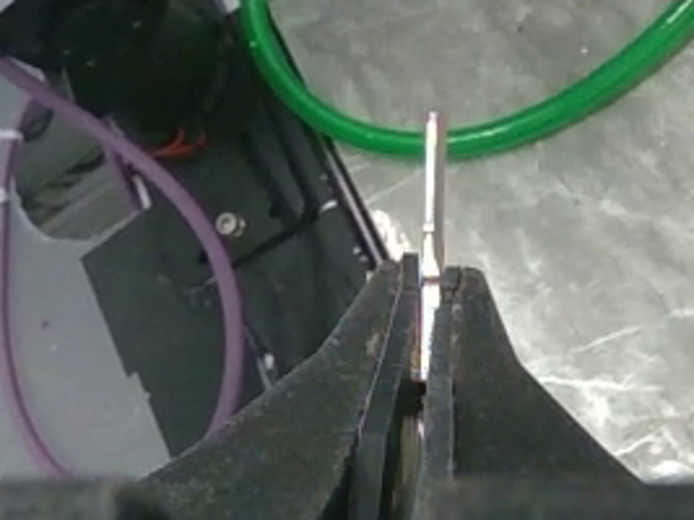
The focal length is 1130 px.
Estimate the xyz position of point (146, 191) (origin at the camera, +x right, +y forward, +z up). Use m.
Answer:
(-0.093, 0.546, 0.034)

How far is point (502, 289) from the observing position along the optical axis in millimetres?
466

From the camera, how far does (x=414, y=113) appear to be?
1.637ft

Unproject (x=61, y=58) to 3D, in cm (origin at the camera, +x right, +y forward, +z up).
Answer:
(-10.8, 44.0, 7.8)

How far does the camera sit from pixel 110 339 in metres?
0.543

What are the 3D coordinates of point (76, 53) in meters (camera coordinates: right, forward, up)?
(-0.102, 0.439, 0.080)

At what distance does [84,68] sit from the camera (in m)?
0.449

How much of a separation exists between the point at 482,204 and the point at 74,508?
0.448m

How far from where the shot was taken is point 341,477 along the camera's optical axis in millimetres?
80

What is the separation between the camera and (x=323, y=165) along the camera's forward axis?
0.515m

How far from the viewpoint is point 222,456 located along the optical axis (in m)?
0.086

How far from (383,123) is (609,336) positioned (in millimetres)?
141

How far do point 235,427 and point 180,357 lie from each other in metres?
0.436

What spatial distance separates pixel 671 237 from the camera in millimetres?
439

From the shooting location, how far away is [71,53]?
438mm
